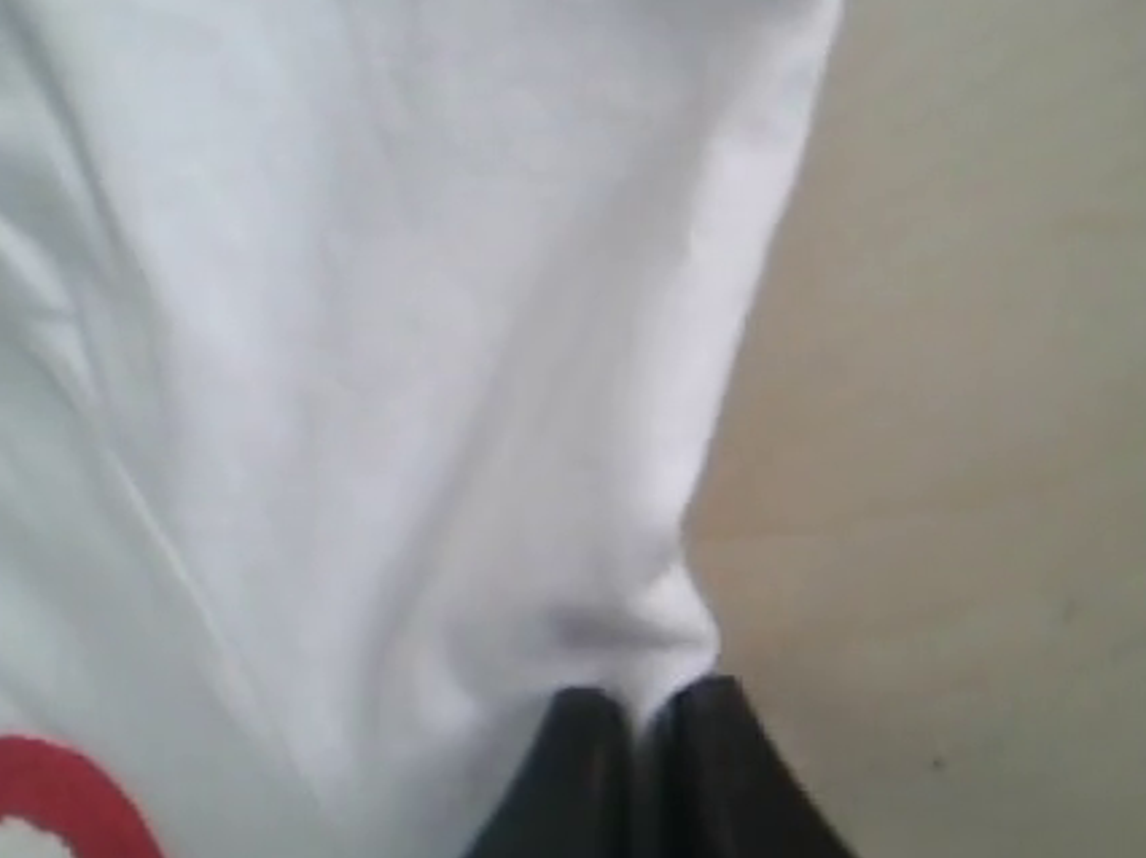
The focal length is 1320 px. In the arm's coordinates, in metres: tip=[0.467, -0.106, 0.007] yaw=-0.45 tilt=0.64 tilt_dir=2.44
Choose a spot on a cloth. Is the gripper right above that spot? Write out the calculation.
Cloth: pixel (286, 205)
Going straight down, the gripper lands at: (712, 765)
Offset right in the image ≈ -0.048 m
Offset up in the image ≈ 0.051 m
Image right, in the arm's axes = (cos(yaw), sin(yaw)) = (cos(-0.45), sin(-0.45)) = (0.900, -0.435)
Image up, in the arm's axes = (-sin(yaw), cos(yaw)) = (0.435, 0.900)
Move = offset right * image right + offset up * image up = -0.048 * (0.900, -0.435) + 0.051 * (0.435, 0.900) = (-0.021, 0.067) m
Goal = tip + move = (0.467, -0.106) + (-0.021, 0.067) = (0.446, -0.039) m
Distance to move = sqrt((-0.021)^2 + 0.067^2) = 0.070 m
Lined up (within 0.02 m)? 0.070 >= 0.02, so no
